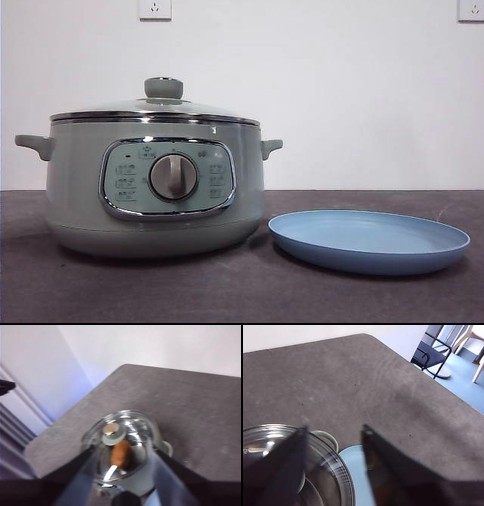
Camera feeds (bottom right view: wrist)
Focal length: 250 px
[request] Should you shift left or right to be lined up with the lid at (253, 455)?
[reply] The answer is left.
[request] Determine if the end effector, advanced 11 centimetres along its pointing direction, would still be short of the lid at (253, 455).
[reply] yes
